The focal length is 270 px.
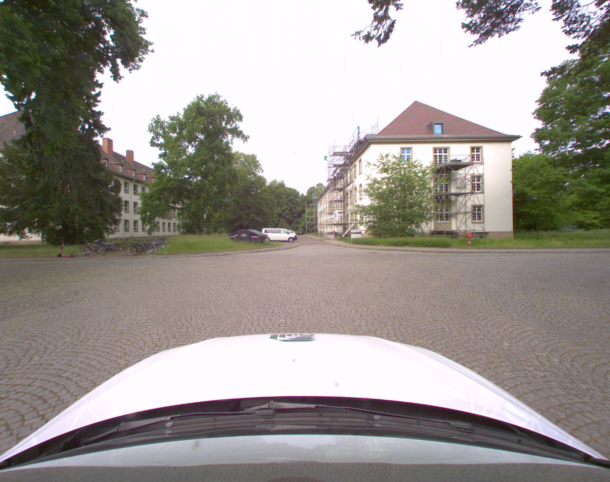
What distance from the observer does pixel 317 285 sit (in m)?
7.56

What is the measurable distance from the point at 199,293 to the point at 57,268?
34.2 feet

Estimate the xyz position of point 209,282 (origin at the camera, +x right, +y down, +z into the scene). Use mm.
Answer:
(-2912, 1237, 8130)

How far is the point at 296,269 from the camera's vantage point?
10.6m

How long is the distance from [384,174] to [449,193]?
7.33 meters

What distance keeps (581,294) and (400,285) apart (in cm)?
387

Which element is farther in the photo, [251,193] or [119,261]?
[251,193]

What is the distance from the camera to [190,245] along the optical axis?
21.2 metres

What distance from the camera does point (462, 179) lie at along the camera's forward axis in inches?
1318

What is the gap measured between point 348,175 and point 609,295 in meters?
40.9

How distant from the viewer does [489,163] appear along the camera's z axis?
3359 cm

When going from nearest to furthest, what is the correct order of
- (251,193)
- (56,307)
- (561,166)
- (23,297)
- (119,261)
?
(56,307) → (23,297) → (119,261) → (561,166) → (251,193)

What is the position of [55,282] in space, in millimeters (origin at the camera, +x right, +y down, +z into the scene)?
(-8311, 1372, 8648)

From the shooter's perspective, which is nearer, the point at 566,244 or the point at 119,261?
the point at 119,261

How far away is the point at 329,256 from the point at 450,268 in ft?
20.7

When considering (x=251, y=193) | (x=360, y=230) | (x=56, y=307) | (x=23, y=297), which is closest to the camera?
(x=56, y=307)

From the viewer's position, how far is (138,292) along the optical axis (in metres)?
6.91

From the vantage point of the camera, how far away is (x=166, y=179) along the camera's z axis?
40.4 m

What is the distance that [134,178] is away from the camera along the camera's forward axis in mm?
51824

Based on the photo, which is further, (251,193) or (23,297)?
(251,193)

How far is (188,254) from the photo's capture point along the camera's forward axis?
19423 millimetres

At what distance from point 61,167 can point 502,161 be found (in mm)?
45524

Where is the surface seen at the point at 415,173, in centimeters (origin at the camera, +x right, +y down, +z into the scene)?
(1045, -645, 2674)
